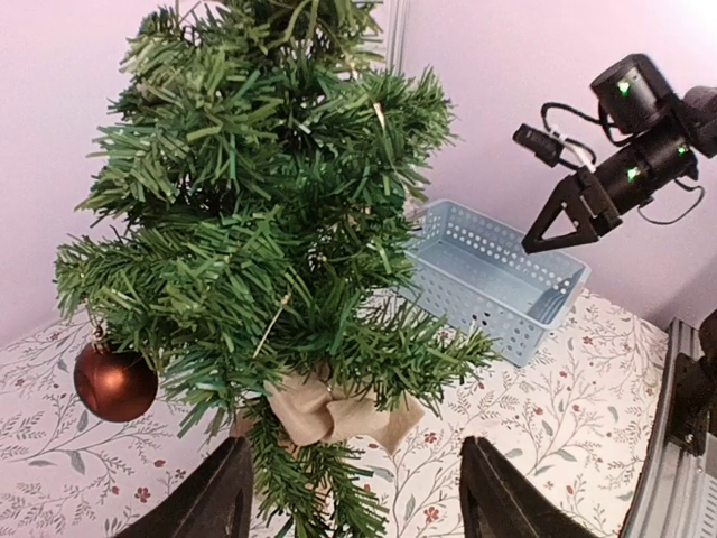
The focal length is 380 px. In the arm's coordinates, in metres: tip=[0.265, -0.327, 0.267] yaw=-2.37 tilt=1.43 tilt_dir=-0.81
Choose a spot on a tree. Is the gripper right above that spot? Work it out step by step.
Tree: at (262, 151)
Going straight down, the gripper lands: below the picture
Offset right in the picture: about -0.041 m
Offset up in the picture: about 0.091 m
Picture right, in the arm's axes = (cos(yaw), sin(yaw)) = (cos(-2.37), sin(-2.37)) = (-0.717, -0.697)
Picture up, in the arm's axes = (-sin(yaw), cos(yaw)) = (0.697, -0.717)
Move = offset right * picture right + offset up * picture up = -0.041 * (-0.717, -0.697) + 0.091 * (0.697, -0.717) = (0.093, -0.037) m
Goal = tip + move = (0.265, -0.327) + (0.093, -0.037) = (0.358, -0.364) m
Distance to move = sqrt(0.093^2 + (-0.037)^2) = 0.100 m
Lined up (within 0.02 m)? 0.100 >= 0.02, so no
